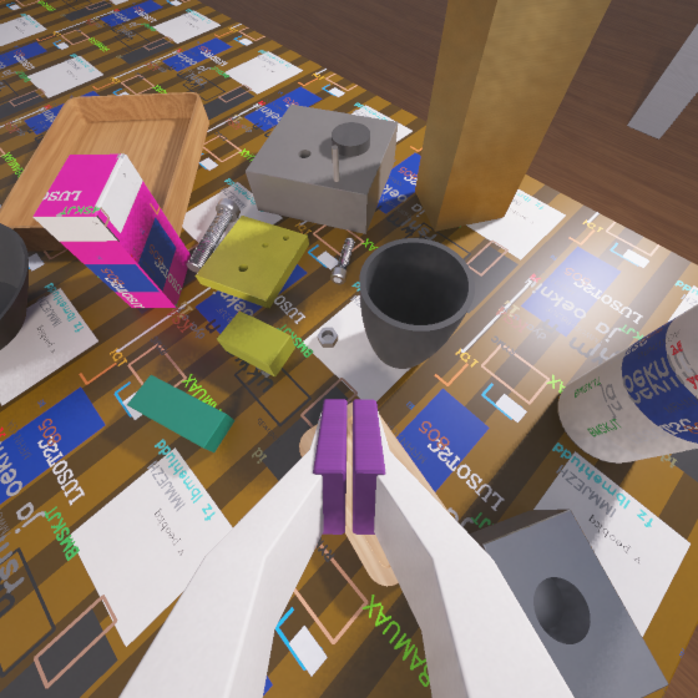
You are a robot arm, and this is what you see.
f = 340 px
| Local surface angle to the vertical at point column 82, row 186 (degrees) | 90 |
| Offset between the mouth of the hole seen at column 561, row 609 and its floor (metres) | 0.02 |
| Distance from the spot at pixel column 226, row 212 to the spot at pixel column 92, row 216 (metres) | 0.12 |
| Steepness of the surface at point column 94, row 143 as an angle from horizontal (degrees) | 0 |
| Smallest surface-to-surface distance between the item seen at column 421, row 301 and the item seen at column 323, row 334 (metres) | 0.02 |
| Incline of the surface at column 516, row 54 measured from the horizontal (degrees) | 90 |
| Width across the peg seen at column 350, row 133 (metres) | 0.03 |
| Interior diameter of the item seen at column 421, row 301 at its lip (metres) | 0.05 |
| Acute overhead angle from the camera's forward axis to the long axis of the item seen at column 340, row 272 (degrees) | 16 |
